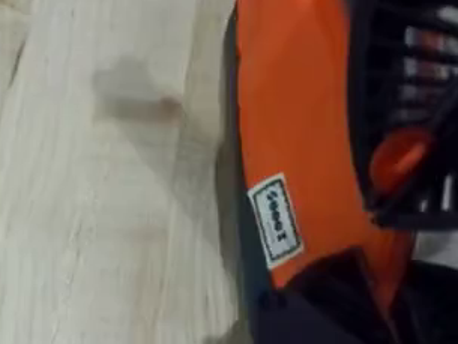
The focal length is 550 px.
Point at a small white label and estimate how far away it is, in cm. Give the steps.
Position in the image: (281, 239)
Edges: (264, 181), (287, 260)
Span in the image = sqrt((287 - 264)^2 + (260 - 181)^2) = 82 px
Real span: about 3.2 cm
Distance from the camera = focal length * real span / span in the image = 550 * 3.2 / 82 = 21.5 cm
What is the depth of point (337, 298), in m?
0.164
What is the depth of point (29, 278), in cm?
25.8
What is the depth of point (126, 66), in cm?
30.7
